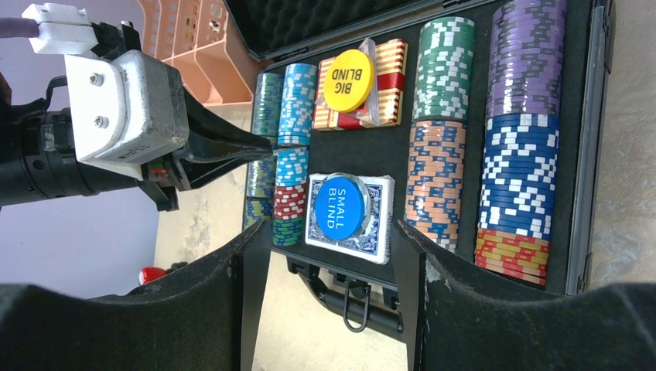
Operator: Are my finger tips less than 30 cm off from the yellow BIG BLIND button near (349, 76)? Write 1 for yes and 0 for no.
Robot: 1
